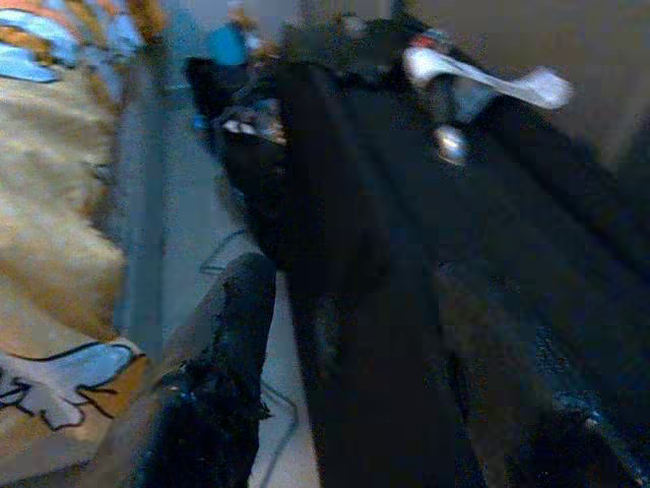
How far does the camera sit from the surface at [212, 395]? It's 0.062 m away.
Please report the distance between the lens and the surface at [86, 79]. Roughly 0.623 m.
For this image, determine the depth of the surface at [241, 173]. It's about 0.956 m away.
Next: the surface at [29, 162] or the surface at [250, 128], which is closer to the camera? Closer: the surface at [29, 162]
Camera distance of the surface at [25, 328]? I'd say 0.406 m.
